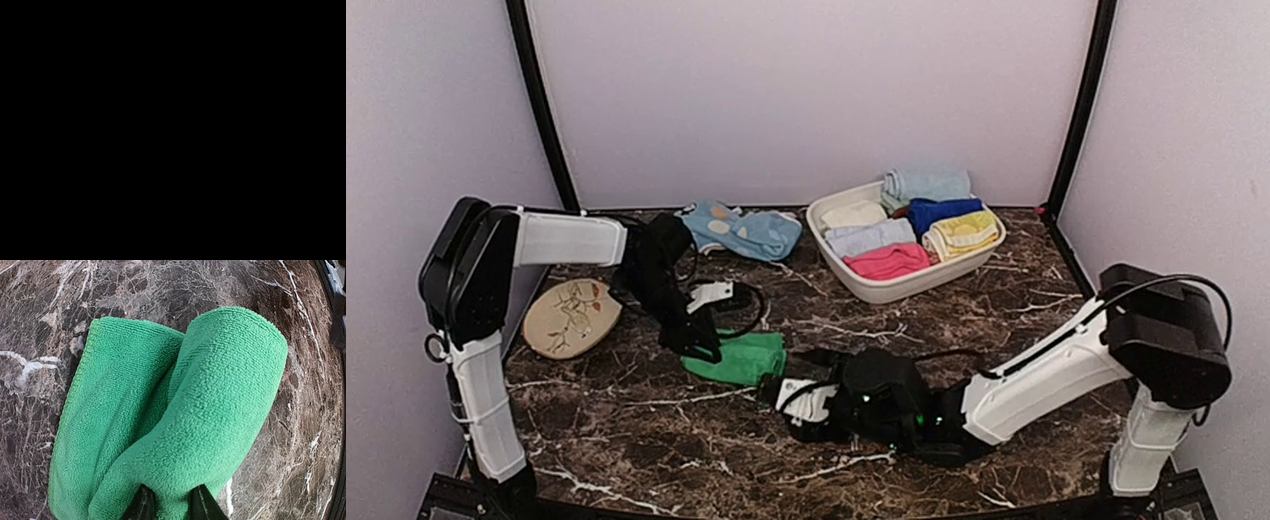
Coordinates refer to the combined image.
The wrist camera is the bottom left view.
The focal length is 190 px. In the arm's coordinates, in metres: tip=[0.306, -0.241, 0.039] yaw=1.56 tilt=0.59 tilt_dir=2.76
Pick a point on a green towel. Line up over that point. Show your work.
Green towel: at (178, 412)
Spot straight below the gripper: (173, 489)
Gap right in the picture ≈ -0.002 m
Gap up in the picture ≈ 0.043 m
Picture right, in the arm's axes = (cos(yaw), sin(yaw)) = (cos(1.56), sin(1.56)) = (0.011, 1.000)
Picture up, in the arm's axes = (-sin(yaw), cos(yaw)) = (-1.000, 0.011)
Move = gap right * picture right + gap up * picture up = -0.002 * (0.011, 1.000) + 0.043 * (-1.000, 0.011) = (-0.043, -0.002) m
New position = tip + move = (0.306, -0.241) + (-0.043, -0.002) = (0.263, -0.243) m
Distance to move = sqrt((-0.043)^2 + (-0.002)^2) = 0.043 m
Lined up before moving (within 0.02 m)? 0.043 >= 0.02, so no
